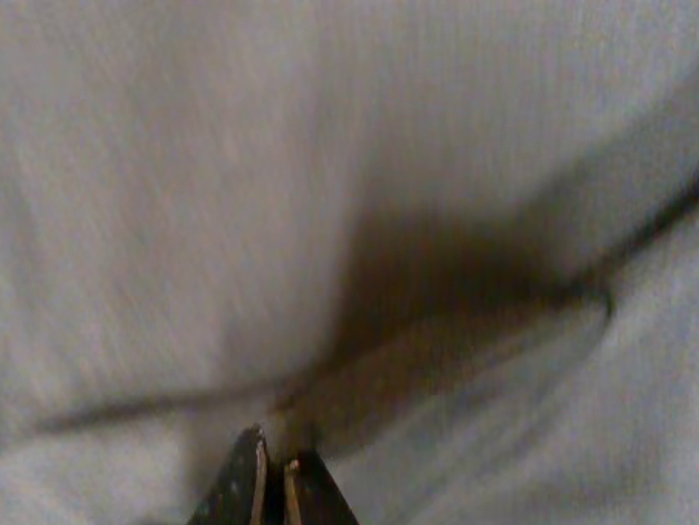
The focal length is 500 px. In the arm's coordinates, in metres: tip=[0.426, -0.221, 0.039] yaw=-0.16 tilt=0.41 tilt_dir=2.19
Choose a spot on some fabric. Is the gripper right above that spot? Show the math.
Fabric: at (138, 199)
Where the gripper would land: (316, 388)
Error right in the image ≈ -0.053 m
Error up in the image ≈ 0.047 m
Image right, in the arm's axes = (cos(yaw), sin(yaw)) = (cos(-0.16), sin(-0.16)) = (0.987, -0.159)
Image up, in the arm's axes = (-sin(yaw), cos(yaw)) = (0.159, 0.987)
Move = error right × image right + error up × image up = -0.053 × (0.987, -0.159) + 0.047 × (0.159, 0.987) = (-0.045, 0.055) m
Goal = tip + move = (0.426, -0.221) + (-0.045, 0.055) = (0.381, -0.166) m
Distance to move = √((-0.045)² + 0.055²) = 0.071 m
Lined up (within 0.02 m)? 0.071 ≥ 0.02, so no
